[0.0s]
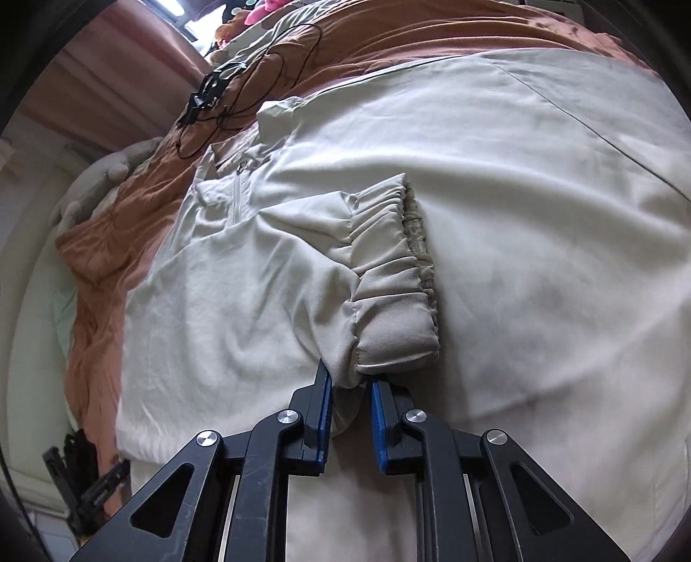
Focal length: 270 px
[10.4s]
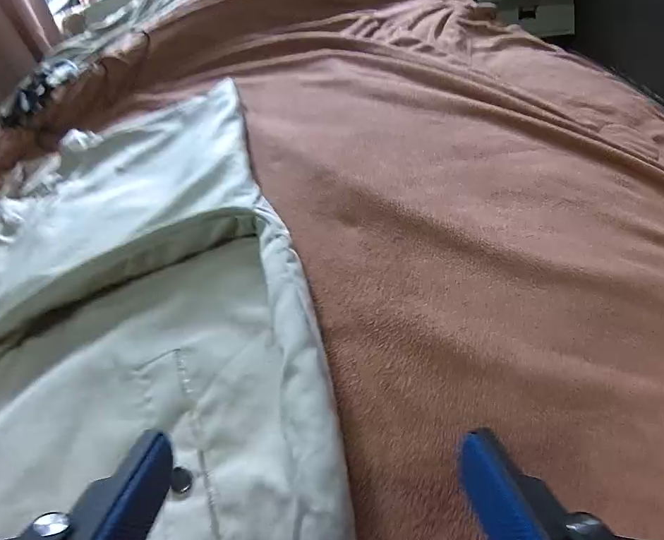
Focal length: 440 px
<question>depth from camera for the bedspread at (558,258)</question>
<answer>9.1 inches</answer>
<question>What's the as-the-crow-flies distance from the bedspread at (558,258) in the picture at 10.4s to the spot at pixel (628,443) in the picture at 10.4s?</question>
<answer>4.5 inches</answer>
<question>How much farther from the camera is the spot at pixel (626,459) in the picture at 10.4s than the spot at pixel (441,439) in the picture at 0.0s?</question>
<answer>3.4 inches</answer>
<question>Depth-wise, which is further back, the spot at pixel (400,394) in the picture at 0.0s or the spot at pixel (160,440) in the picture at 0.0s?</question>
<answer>the spot at pixel (160,440) in the picture at 0.0s</answer>
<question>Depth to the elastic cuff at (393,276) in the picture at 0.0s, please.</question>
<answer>4.4 inches</answer>
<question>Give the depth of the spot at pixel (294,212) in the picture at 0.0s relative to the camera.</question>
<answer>6.9 inches</answer>
